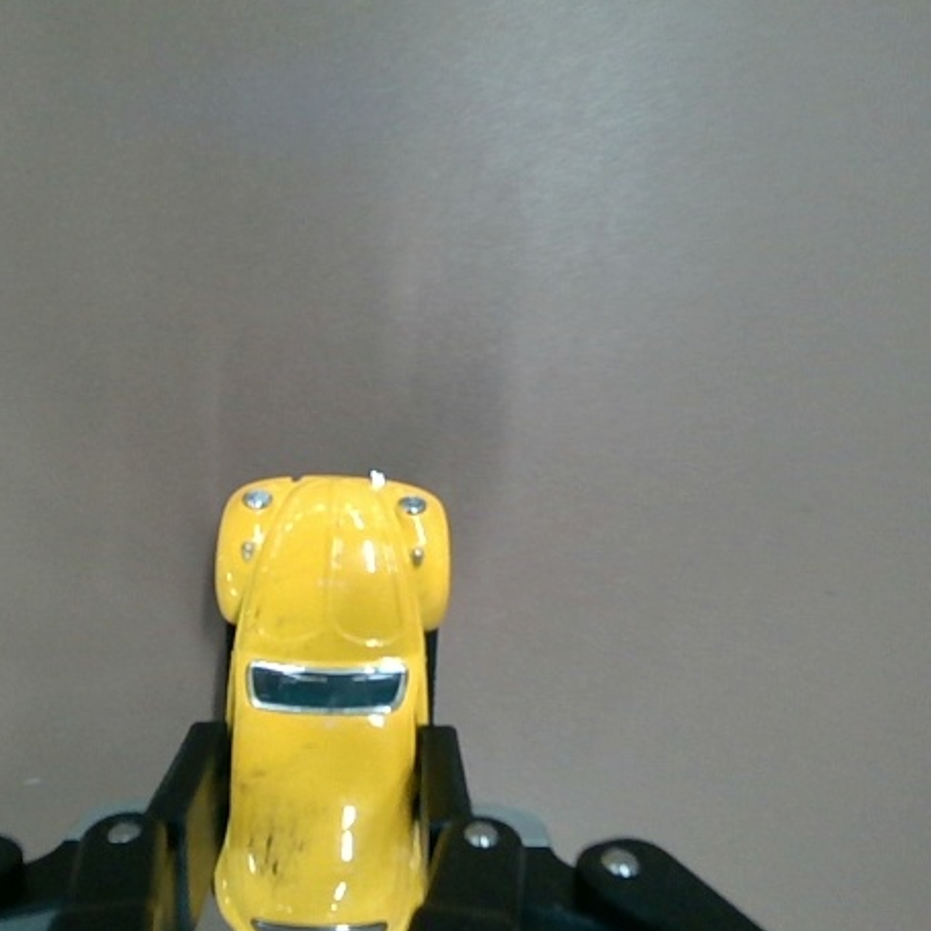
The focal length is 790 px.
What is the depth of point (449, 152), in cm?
19.2
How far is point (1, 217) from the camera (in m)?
0.190
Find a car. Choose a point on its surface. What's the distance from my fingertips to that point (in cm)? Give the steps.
Where the fingertips would meet: at (327, 770), depth ≈ 16.4 cm
Car: at (330, 694), depth ≈ 14.1 cm
Ahead = object depth - fingertip depth = 14.1 - 16.4 = -2.3 cm
Right of the fingertips ≈ 0.2 cm
Down from the fingertips ≈ -2.2 cm
Straight-line distance = √(ahead² + right² + down²) = √((-2.3)² + 0.2² + (-2.2)²) = 3.2 cm
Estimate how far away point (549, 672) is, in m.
0.199
